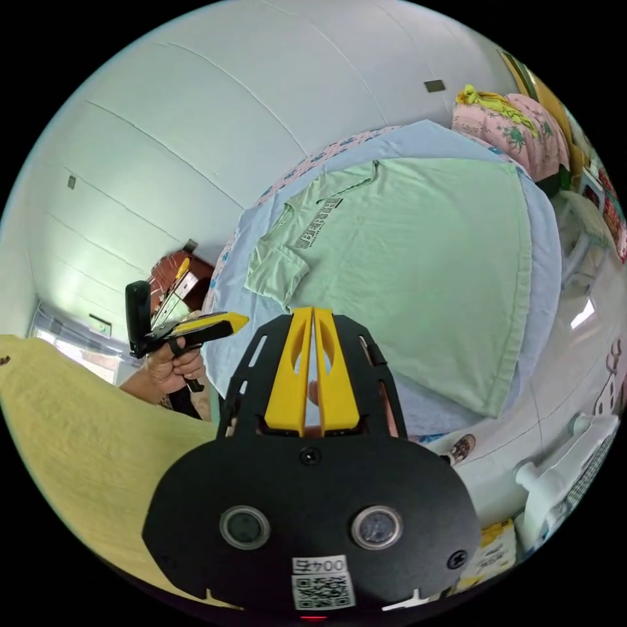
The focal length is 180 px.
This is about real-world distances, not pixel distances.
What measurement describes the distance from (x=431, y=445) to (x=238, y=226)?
1.08 meters

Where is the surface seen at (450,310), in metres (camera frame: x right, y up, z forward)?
(0.214, 0.012, 0.237)

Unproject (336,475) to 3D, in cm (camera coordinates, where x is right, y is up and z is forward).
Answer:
(0.6, -4.5, 4.0)

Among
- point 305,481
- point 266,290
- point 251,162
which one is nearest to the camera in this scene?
point 305,481

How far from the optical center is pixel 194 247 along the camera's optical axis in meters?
1.19

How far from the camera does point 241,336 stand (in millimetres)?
502

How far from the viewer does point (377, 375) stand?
7.4 centimetres

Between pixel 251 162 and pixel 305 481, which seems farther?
pixel 251 162

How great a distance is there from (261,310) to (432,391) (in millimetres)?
438

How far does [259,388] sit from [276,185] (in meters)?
1.15

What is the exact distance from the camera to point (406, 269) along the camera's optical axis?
0.988 feet

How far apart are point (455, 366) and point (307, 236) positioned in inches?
18.59

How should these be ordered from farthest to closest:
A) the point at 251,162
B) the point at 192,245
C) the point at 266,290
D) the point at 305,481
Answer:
the point at 192,245
the point at 251,162
the point at 266,290
the point at 305,481

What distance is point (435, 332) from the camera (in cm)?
24.1

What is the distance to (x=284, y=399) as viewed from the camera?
2.59 inches

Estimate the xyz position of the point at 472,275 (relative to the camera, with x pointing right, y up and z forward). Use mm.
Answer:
(264, 72, 229)

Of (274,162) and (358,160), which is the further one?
(274,162)

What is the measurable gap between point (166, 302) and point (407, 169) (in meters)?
1.91

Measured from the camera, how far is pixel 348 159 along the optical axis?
562 millimetres

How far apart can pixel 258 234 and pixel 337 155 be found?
0.53 meters

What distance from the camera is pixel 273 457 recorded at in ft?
0.14

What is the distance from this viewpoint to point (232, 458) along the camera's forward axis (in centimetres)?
4.2

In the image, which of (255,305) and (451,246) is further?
(255,305)
